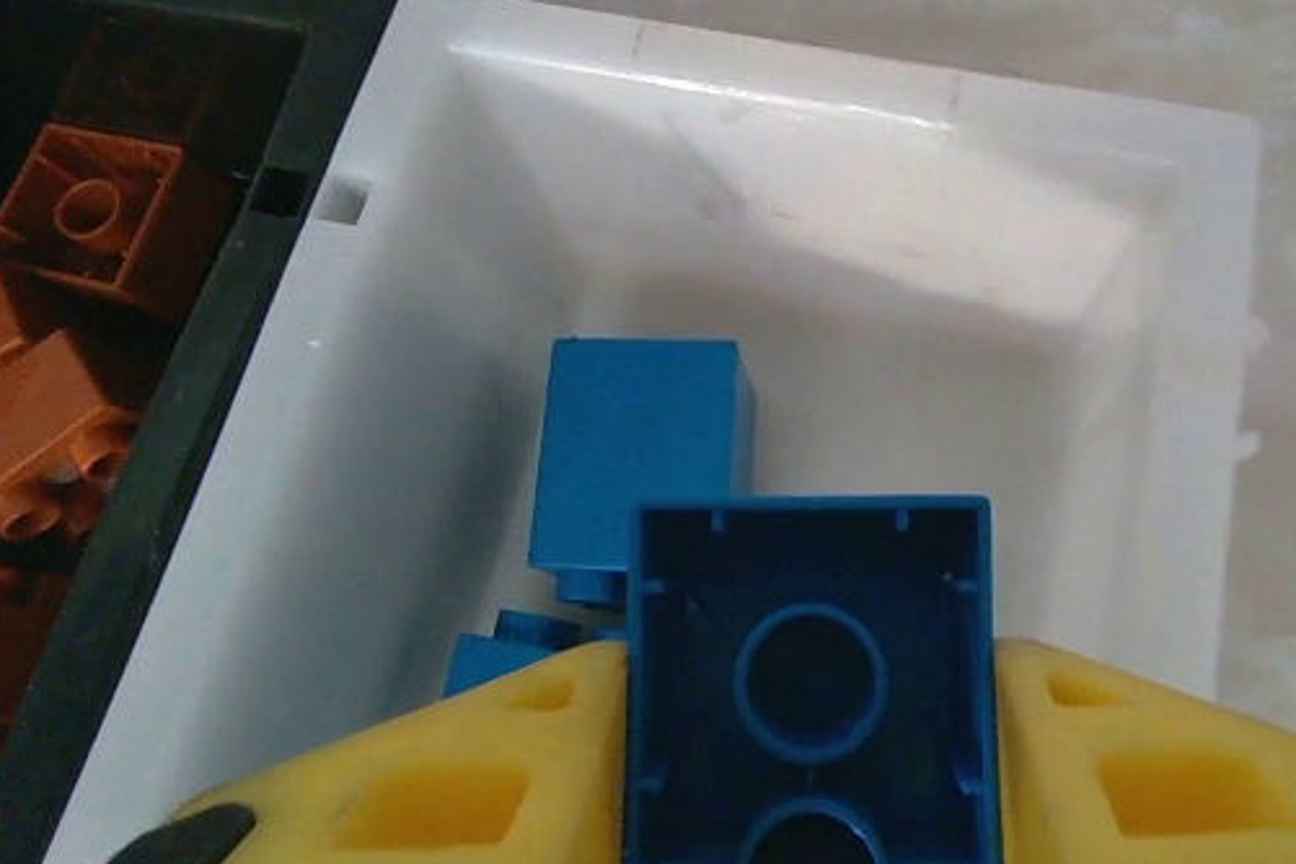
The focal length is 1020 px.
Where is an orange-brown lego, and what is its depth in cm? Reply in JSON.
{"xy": [53, 420], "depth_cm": 17.5}
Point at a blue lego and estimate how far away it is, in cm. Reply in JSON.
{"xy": [810, 761], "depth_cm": 9.0}
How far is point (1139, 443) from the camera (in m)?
0.123
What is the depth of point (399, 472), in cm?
14.7
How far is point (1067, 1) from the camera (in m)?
0.229
